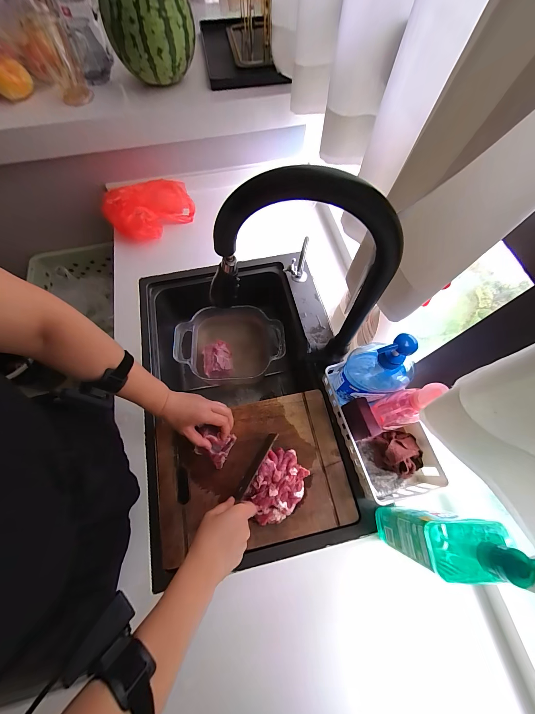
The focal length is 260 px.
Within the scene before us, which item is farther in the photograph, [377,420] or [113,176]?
[113,176]

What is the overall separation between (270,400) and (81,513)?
0.363m

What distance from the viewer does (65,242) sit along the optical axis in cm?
93.5

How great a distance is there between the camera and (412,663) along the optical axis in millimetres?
490

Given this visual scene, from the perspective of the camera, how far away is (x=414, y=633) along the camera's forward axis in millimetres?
519

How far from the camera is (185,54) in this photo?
571 millimetres

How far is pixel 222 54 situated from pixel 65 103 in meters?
0.419

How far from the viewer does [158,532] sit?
49.5 centimetres

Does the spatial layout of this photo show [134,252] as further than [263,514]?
Yes

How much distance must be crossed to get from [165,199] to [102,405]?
24.11 inches

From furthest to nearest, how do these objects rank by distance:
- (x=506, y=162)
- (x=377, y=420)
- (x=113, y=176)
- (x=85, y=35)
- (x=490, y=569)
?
(x=113, y=176), (x=85, y=35), (x=377, y=420), (x=490, y=569), (x=506, y=162)

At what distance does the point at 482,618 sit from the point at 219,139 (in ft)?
4.000

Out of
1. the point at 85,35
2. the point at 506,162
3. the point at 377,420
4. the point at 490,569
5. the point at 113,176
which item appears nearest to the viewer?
the point at 506,162

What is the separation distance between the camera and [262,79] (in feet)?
2.069

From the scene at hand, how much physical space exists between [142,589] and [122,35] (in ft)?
3.417

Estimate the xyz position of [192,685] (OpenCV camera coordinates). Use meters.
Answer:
(-0.117, 0.513, 0.419)

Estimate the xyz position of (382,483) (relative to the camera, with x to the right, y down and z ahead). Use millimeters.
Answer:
(215, 236, 501)

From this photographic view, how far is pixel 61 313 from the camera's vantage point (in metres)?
0.333

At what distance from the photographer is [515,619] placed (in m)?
0.481

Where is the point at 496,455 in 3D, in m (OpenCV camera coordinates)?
(0.259, 0.111, 0.303)

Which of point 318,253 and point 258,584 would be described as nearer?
point 258,584

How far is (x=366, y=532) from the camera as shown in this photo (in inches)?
19.56

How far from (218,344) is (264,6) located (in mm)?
864
